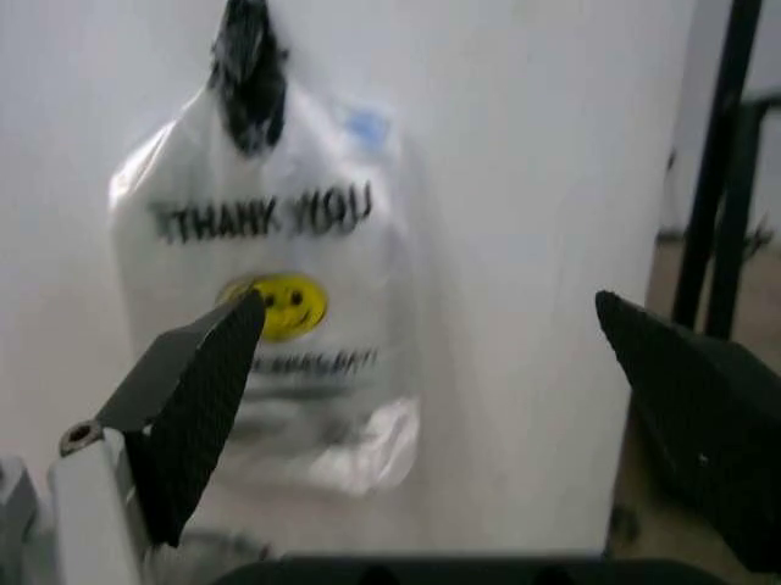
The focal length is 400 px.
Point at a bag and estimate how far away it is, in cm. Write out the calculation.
Location: (270, 191)
Edges: (117, 254), (409, 242)
Apparent size = √((409 − 117)² + (254 − 242)²) = 292 px
Actual size ≈ 34.3 cm
Distance from the camera = focal length × actual size / apparent size = 400 × 34.3 / 292 = 47.0 cm
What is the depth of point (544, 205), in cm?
49.0
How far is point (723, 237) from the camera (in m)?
0.783
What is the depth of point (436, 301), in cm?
51.6
